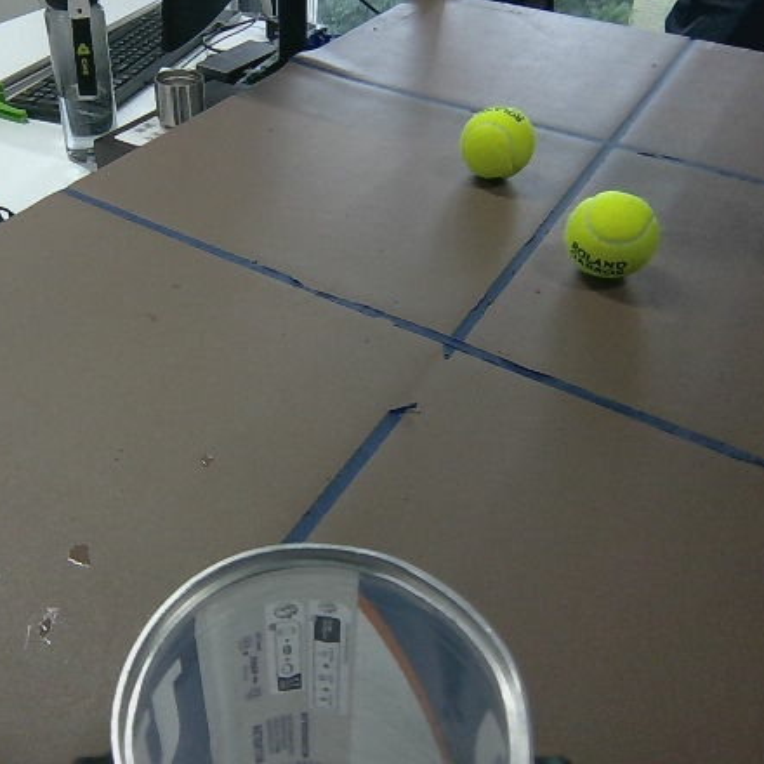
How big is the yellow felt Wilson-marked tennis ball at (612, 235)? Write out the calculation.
Actual size ~ 6.6 cm
Opposite edges: (596, 194), (628, 273)
Apparent size = sqrt((628 - 596)**2 + (273 - 194)**2) = 85 px
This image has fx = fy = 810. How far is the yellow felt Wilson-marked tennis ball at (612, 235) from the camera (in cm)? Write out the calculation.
Depth = focal length * actual size / apparent size = 810 * 6.6 / 85 = 62.9 cm
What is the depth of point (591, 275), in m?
0.651
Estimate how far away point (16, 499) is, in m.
0.469
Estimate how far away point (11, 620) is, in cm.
40.7
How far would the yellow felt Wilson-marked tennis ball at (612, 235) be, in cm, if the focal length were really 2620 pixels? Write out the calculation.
Depth = focal length * actual size / apparent size = 2620 * 6.6 / 85 = 203.4 cm
